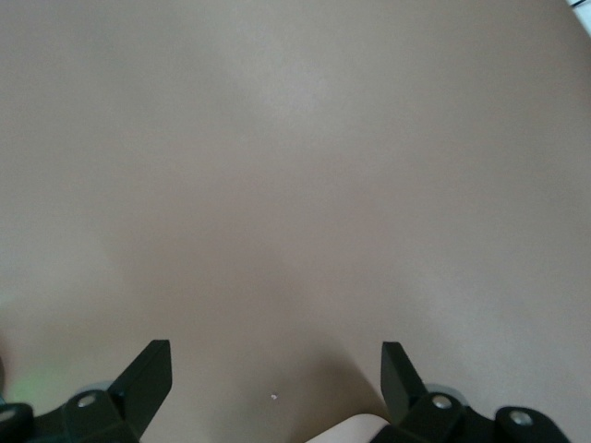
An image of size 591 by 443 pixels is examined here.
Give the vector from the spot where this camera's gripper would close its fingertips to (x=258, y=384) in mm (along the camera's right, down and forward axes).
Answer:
(-49, 170, 356)

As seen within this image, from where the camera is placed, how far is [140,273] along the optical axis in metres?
0.53

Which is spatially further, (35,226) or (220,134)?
(35,226)

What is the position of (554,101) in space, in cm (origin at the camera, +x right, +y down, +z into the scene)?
(31.5, -15.3, 43.7)

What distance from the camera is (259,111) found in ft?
1.58

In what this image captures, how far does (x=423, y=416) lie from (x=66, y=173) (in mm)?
584

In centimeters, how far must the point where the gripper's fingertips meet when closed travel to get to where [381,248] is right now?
34.0

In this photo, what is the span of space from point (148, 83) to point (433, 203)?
422mm

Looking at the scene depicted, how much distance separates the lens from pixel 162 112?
1.631 ft

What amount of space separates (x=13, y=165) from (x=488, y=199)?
2.226ft

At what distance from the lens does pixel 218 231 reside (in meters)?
0.51

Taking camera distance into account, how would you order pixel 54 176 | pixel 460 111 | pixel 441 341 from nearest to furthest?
pixel 460 111 < pixel 441 341 < pixel 54 176

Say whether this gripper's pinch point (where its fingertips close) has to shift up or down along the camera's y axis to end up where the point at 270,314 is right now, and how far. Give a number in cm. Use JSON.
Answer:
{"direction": "down", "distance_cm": 6.4}

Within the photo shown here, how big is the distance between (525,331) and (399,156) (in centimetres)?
28.6

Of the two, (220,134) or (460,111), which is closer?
(460,111)

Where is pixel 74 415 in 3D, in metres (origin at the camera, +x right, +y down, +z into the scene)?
(-0.062, 0.052, 0.098)

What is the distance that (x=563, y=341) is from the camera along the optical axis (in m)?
0.46

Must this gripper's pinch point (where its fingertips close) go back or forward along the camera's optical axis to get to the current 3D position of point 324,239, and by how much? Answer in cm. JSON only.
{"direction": "forward", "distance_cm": 32.4}

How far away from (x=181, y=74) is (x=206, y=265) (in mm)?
267

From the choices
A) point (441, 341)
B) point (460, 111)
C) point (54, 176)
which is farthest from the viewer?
point (54, 176)

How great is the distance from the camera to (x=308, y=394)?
1.683ft

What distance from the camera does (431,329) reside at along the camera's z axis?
1.584 feet

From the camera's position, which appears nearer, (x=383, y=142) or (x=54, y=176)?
(x=383, y=142)

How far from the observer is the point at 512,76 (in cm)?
43.9

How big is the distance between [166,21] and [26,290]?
456mm

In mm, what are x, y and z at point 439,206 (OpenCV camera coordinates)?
(183, -25, 466)

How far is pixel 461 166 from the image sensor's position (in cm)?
45.7
